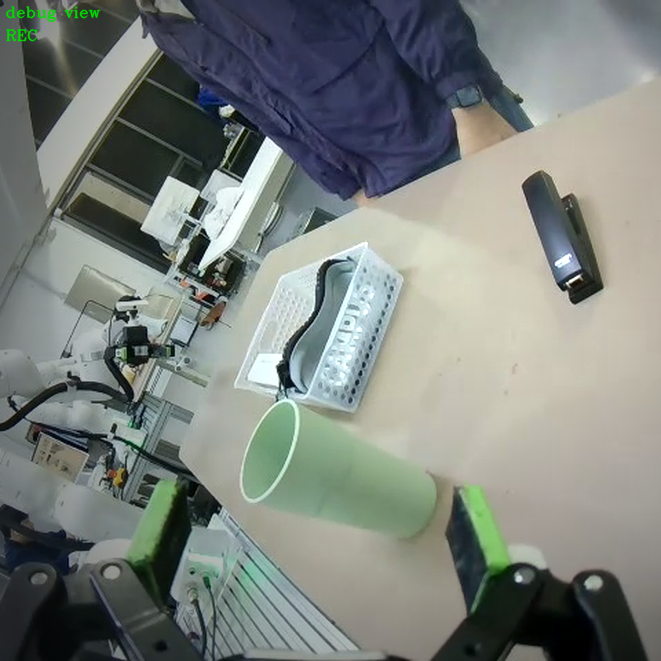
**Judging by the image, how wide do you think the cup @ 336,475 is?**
about 0.074 m

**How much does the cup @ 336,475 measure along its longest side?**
about 0.174 m

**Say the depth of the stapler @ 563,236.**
about 0.355 m

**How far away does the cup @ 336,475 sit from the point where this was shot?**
about 0.368 m

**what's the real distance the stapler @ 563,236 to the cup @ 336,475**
about 0.264 m

